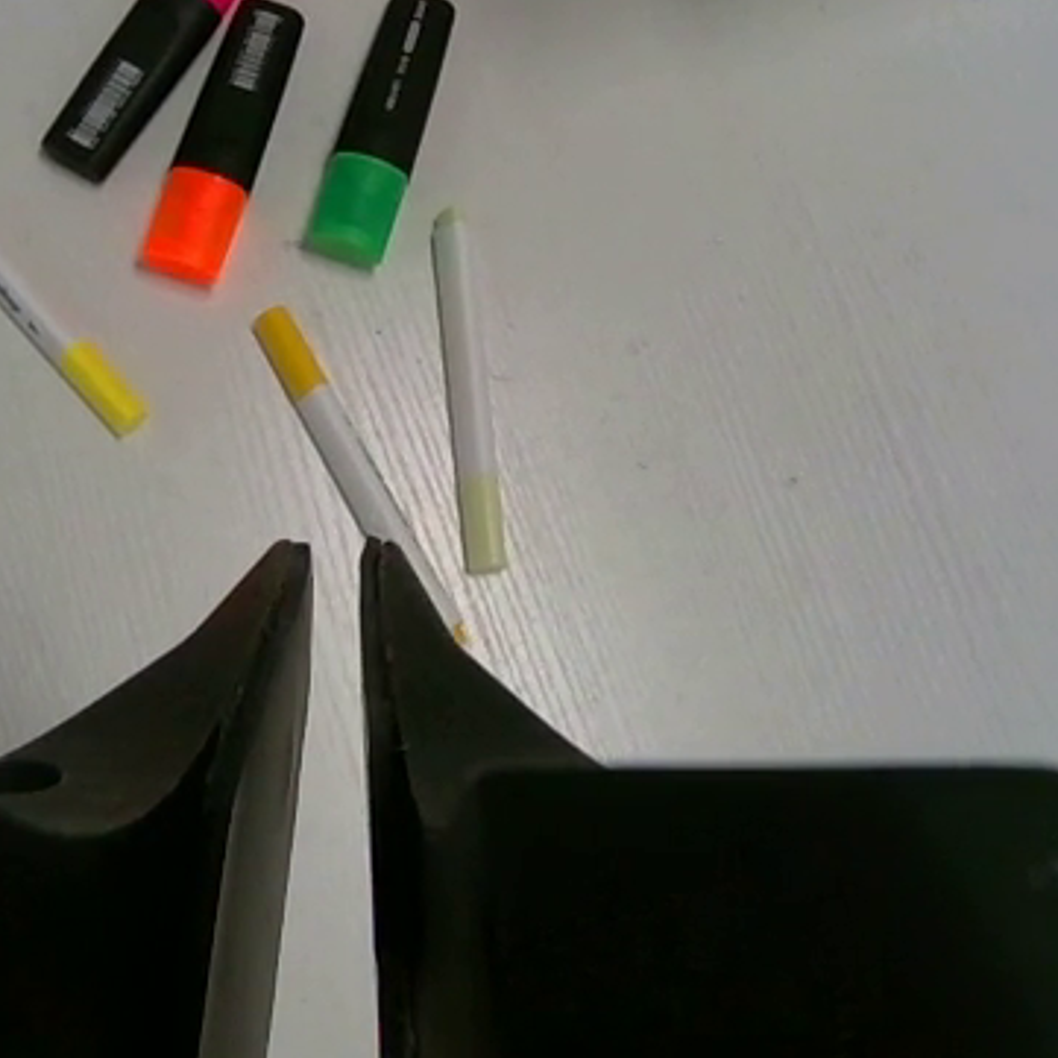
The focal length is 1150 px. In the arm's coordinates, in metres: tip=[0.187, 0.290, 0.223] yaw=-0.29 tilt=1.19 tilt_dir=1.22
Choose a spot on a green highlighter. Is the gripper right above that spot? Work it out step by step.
Green highlighter: at (373, 153)
Spot straight below the gripper: (255, 696)
Gap right in the image ≈ 0.030 m
Gap up in the image ≈ 0.175 m
Image right, in the arm's axes = (cos(yaw), sin(yaw)) = (cos(-0.29), sin(-0.29)) = (0.958, -0.286)
Image up, in the arm's axes = (-sin(yaw), cos(yaw)) = (0.286, 0.958)
Move = gap right × image right + gap up × image up = 0.030 × (0.958, -0.286) + 0.175 × (0.286, 0.958) = (0.079, 0.159) m
New position = tip + move = (0.187, 0.290) + (0.079, 0.159) = (0.266, 0.449) m
Distance to move = √(0.079² + 0.159²) = 0.178 m
Lined up (within 0.02 m)? 0.178 ≥ 0.02, so no
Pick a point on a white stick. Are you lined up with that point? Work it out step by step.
White stick: at (464, 359)
Spot straight below the gripper: (255, 696)
Gap right in the image ≈ 0.063 m
Gap up in the image ≈ 0.110 m
Image right, in the arm's axes = (cos(yaw), sin(yaw)) = (cos(-0.29), sin(-0.29)) = (0.958, -0.286)
Image up, in the arm's axes = (-sin(yaw), cos(yaw)) = (0.286, 0.958)
Move = gap right × image right + gap up × image up = 0.063 × (0.958, -0.286) + 0.110 × (0.286, 0.958) = (0.092, 0.087) m
New position = tip + move = (0.187, 0.290) + (0.092, 0.087) = (0.279, 0.377) m
Distance to move = √(0.092² + 0.087²) = 0.127 m
Lined up (within 0.02 m)? 0.127 ≥ 0.02, so no
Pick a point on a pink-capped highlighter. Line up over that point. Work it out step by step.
Pink-capped highlighter: at (171, 21)
Spot straight below the gripper: (255, 696)
Gap right in the image ≈ -0.039 m
Gap up in the image ≈ 0.218 m
Image right, in the arm's axes = (cos(yaw), sin(yaw)) = (cos(-0.29), sin(-0.29)) = (0.958, -0.286)
Image up, in the arm's axes = (-sin(yaw), cos(yaw)) = (0.286, 0.958)
Move = gap right × image right + gap up × image up = -0.039 × (0.958, -0.286) + 0.218 × (0.286, 0.958) = (0.025, 0.220) m
New position = tip + move = (0.187, 0.290) + (0.025, 0.220) = (0.212, 0.510) m
Distance to move = √(0.025² + 0.220²) = 0.221 m
Lined up to begin with (within 0.02 m)? 0.221 ≥ 0.02, so no
